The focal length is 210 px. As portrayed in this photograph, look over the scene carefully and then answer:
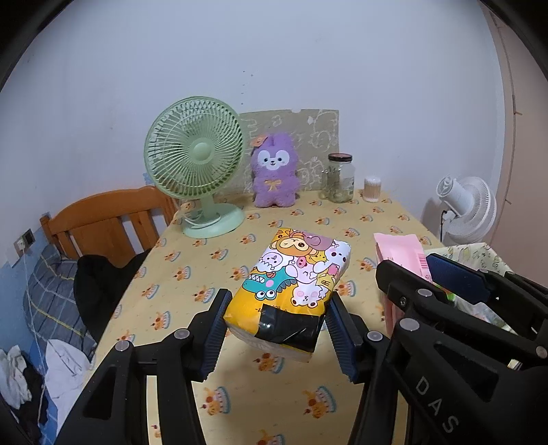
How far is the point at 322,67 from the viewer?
47.9cm

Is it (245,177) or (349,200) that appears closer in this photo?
(349,200)

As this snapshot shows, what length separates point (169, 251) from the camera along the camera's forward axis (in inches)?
17.61

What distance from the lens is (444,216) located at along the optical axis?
61.2cm

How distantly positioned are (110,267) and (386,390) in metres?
0.924

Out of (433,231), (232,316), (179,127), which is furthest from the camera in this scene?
(433,231)

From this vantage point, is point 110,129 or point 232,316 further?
point 110,129

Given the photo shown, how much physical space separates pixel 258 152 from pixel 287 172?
0.349 ft

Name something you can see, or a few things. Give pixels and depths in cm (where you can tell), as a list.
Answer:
- glass jar [339,178]
- green desk fan [195,164]: 35.8 cm
- wooden chair [106,219]: 65.2 cm
- yellow cartoon-print tissue pack [294,284]: 10.7 cm
- small cotton-swab tub [372,188]: 57.5 cm
- yellow tablecloth [291,219]: 53.3 cm

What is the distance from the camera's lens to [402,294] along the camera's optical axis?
8.3 cm

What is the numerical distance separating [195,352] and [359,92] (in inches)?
29.59

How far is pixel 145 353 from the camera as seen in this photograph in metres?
0.063

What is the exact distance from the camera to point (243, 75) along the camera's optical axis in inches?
19.05

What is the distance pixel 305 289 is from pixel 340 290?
23.8 cm

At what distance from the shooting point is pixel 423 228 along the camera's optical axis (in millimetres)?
449

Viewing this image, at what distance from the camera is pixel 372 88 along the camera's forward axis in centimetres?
51.2

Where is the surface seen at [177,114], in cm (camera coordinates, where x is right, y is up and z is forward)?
(-18.2, 23.0, 30.7)

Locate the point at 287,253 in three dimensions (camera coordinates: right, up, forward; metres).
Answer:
(0.007, -0.008, 0.122)
